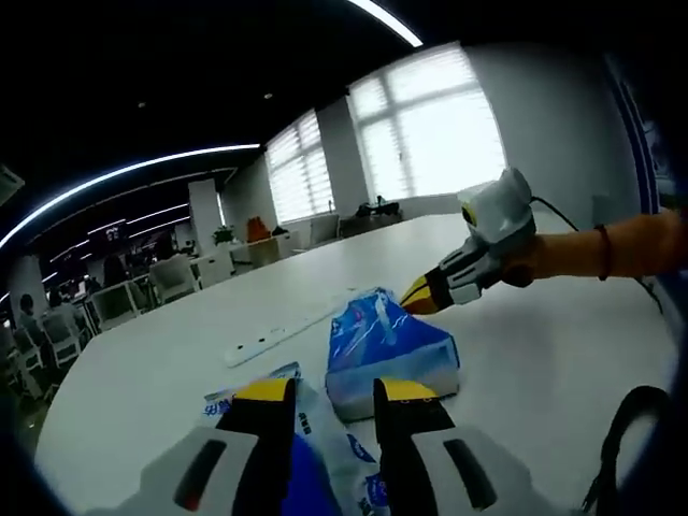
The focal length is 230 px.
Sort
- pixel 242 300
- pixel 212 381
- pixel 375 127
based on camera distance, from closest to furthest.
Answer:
pixel 212 381 < pixel 242 300 < pixel 375 127

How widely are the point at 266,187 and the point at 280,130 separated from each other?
1.217 metres

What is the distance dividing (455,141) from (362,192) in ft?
4.386

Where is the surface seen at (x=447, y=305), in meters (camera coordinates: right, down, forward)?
(0.118, 0.038, 0.232)

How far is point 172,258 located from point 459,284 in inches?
97.35

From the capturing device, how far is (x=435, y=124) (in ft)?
6.165

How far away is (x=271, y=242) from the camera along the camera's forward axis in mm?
3000

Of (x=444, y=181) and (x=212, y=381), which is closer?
(x=212, y=381)

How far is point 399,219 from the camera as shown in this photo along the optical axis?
240.9 cm

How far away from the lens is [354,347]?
0.554ft

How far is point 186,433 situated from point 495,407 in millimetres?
274

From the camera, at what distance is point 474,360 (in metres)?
0.184

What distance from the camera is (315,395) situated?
0.517 ft

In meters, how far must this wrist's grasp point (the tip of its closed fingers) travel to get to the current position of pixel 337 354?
0.047

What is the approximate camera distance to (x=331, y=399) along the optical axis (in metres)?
0.152

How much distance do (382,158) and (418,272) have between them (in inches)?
96.88

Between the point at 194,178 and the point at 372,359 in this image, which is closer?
the point at 372,359

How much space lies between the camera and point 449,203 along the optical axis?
6.762 feet

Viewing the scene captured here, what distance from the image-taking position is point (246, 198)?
4.815m

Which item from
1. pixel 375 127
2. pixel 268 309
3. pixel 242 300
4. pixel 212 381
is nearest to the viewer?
pixel 212 381

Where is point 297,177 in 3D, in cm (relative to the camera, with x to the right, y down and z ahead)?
(-75.6, -160.0, 361.9)

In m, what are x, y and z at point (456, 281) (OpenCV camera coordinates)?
(0.121, 0.010, 0.219)

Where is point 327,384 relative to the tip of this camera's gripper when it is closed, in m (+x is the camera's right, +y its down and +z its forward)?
(-0.008, 0.031, 0.027)

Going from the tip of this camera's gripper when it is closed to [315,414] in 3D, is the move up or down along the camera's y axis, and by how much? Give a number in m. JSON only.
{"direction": "down", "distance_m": 0.053}

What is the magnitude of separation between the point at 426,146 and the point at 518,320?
7.942 feet

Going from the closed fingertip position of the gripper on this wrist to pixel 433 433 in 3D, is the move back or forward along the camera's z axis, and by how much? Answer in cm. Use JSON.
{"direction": "back", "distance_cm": 6.5}

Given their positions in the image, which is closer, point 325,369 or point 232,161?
point 325,369
